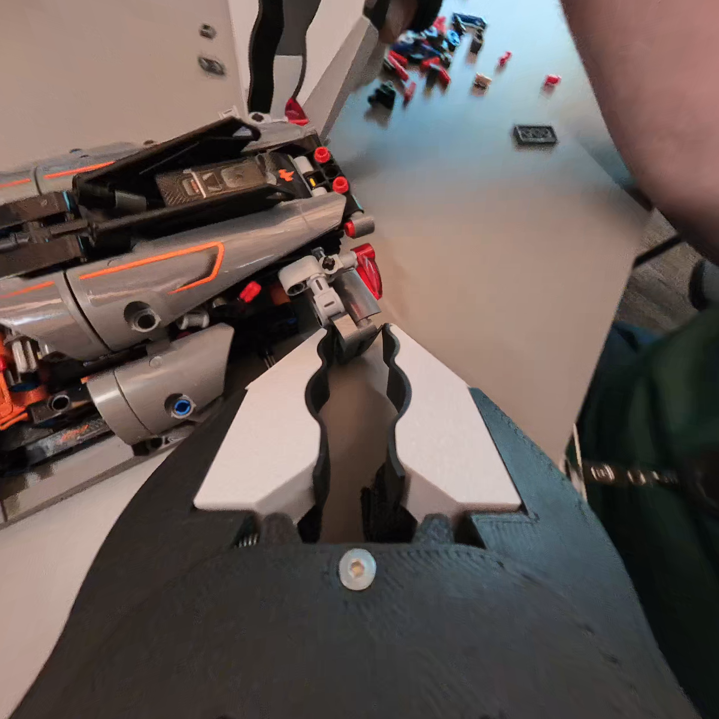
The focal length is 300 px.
Looking through the camera, the darker floor located at (657, 268) is about 117.7 cm away.
Of the spot at (578, 109) and the pale table located at (486, 272), the one in front from the camera's view is the pale table located at (486, 272).
The estimated depth of the spot at (663, 263) from the camera is 120.0 cm.
